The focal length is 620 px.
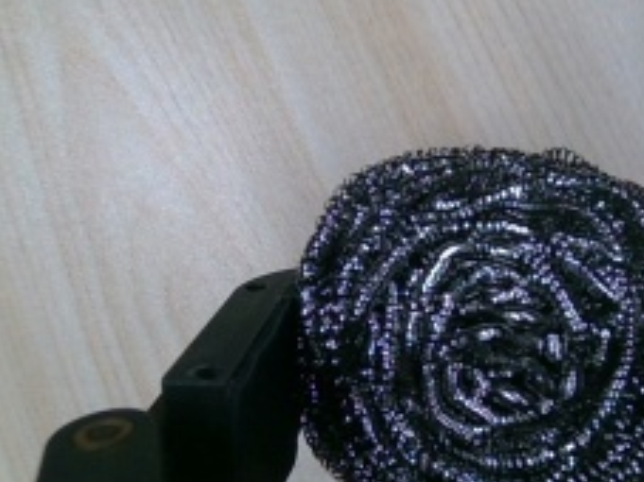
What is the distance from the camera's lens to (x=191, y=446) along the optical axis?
0.067m

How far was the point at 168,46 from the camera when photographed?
136 millimetres

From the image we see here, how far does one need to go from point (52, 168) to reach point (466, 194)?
10.1 centimetres

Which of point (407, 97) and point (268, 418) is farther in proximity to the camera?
point (407, 97)

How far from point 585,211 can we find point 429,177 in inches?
0.74

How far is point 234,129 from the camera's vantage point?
13.1cm

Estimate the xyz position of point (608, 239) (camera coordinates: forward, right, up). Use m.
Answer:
(0.065, 0.032, 0.000)

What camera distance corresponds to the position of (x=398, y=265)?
0.071 meters

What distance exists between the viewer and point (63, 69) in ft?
0.461

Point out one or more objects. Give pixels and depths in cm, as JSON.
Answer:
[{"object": "round steel scourer", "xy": [497, 344], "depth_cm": 6.6}]

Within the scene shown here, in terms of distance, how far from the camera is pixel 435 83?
122 millimetres

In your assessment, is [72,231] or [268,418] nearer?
[268,418]

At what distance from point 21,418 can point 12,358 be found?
0.012 meters

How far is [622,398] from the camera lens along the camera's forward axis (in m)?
0.064

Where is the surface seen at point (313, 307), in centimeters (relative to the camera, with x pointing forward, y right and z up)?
(7.7, -0.1, -0.8)

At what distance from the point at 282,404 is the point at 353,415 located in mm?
11

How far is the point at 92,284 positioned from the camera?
0.444 feet
